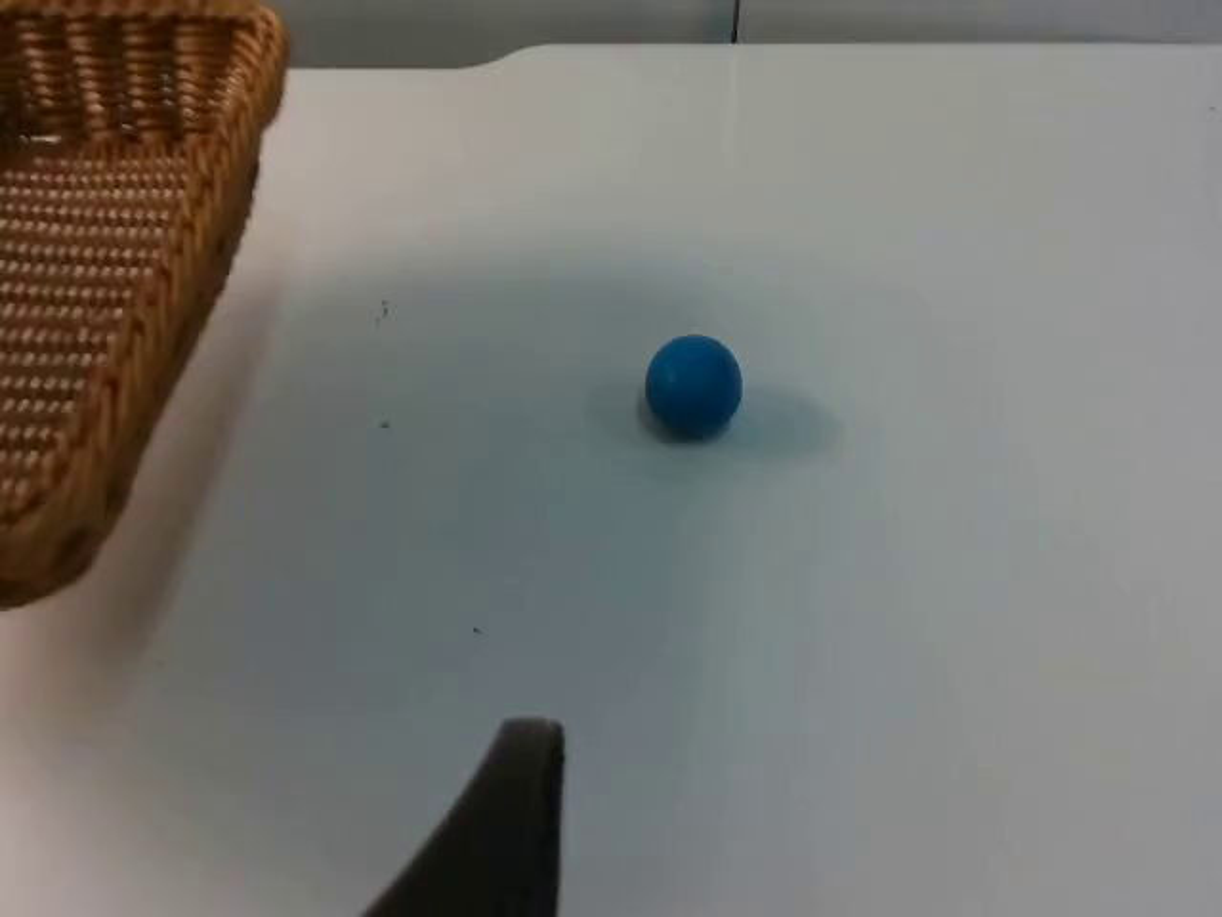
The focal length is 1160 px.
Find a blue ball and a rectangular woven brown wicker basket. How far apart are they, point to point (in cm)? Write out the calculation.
Blue ball: at (694, 381), depth ≈ 49.1 cm
Rectangular woven brown wicker basket: at (138, 104), depth ≈ 53.4 cm
Difference in the image plane ≈ 28.1 cm
Depth difference = 53.4 − 49.1 = 4.3 cm
Total distance = √(difference in the image plane² + depth difference²) = √(28.1² + 4.3²) = 28.4 cm
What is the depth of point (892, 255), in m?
0.605
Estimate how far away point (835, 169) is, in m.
0.654
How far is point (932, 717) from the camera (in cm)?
43.0
